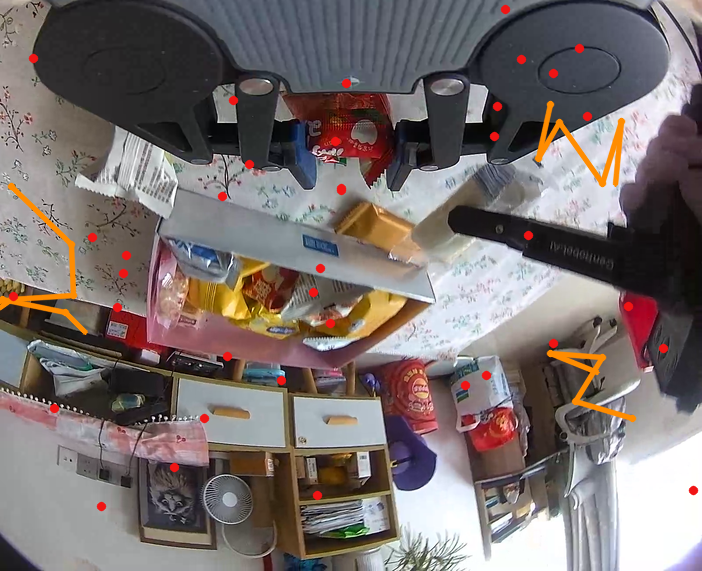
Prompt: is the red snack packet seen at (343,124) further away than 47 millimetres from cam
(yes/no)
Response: yes

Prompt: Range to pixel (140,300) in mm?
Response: roughly 329 millimetres

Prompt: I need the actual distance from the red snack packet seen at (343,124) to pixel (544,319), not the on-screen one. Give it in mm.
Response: roughly 1659 millimetres

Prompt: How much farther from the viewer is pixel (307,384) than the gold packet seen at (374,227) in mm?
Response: roughly 882 millimetres

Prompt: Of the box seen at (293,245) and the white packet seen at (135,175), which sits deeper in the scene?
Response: the box

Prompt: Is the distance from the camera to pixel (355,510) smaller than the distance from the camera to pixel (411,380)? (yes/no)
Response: yes

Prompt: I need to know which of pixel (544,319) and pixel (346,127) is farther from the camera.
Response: pixel (544,319)

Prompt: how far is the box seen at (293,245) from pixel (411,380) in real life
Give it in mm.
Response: roughly 1322 millimetres

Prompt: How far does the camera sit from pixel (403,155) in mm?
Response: roughly 97 millimetres

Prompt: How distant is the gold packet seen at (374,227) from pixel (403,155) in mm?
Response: roughly 173 millimetres

